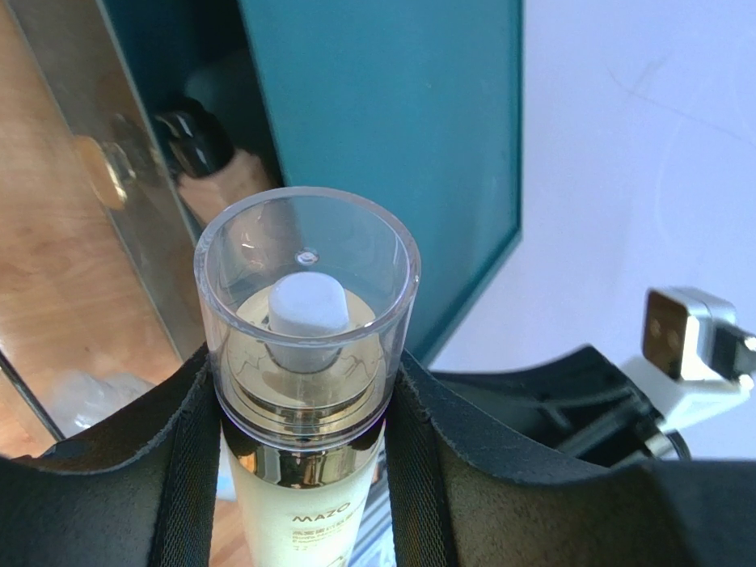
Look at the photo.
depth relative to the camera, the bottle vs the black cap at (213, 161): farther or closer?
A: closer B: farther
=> A
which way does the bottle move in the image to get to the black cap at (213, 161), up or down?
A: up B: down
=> A
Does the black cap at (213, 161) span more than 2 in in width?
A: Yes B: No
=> B
